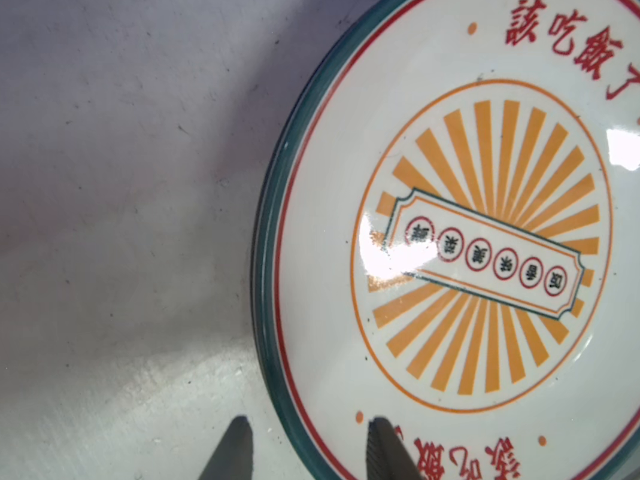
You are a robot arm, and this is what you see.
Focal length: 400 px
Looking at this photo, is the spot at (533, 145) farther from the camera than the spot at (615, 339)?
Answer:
No.
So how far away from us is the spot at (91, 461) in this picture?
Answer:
5.4 in.
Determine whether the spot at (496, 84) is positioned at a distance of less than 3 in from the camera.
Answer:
No.
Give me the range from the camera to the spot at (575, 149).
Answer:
6.4 in.
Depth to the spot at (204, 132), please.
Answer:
5.1 in.
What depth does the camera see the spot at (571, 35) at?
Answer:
5.6 in.
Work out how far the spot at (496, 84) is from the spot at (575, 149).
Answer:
1.8 in.
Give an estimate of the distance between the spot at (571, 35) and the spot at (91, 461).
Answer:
8.6 in.
